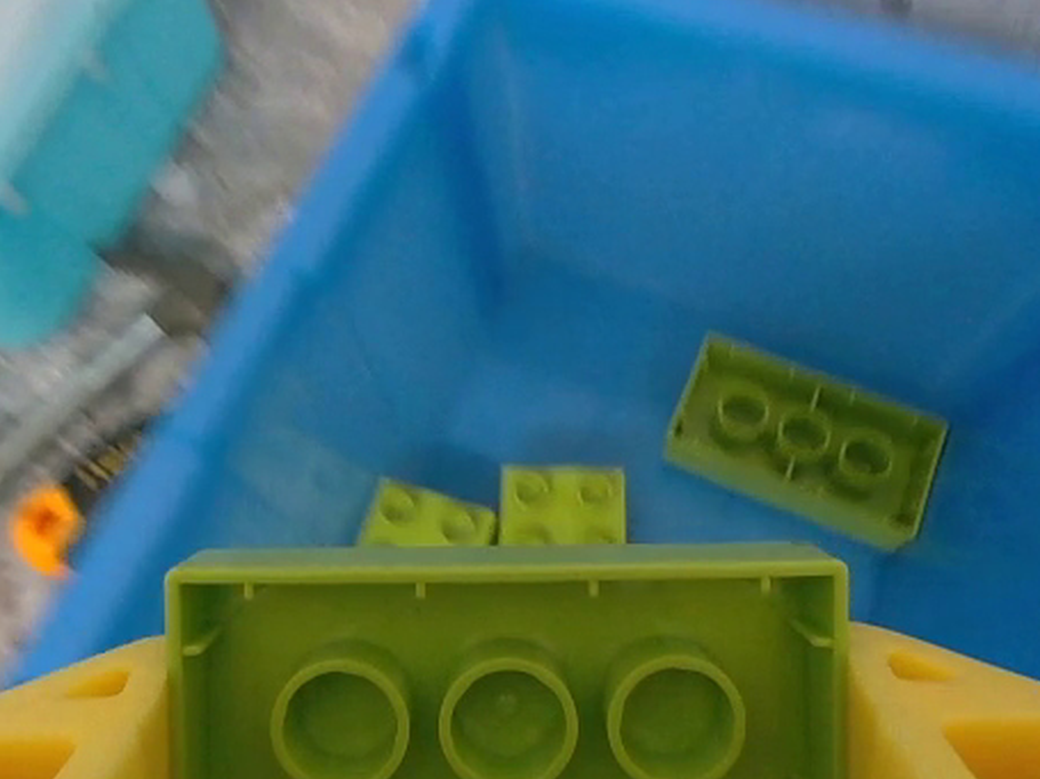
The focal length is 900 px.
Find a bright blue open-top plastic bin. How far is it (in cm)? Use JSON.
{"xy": [604, 161], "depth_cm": 22.0}
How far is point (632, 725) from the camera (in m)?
0.080
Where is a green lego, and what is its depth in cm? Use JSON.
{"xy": [547, 718], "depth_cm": 8.0}
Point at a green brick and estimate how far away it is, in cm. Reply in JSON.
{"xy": [771, 428], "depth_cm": 23.3}
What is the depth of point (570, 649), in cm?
8.0
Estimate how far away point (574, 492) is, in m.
0.226
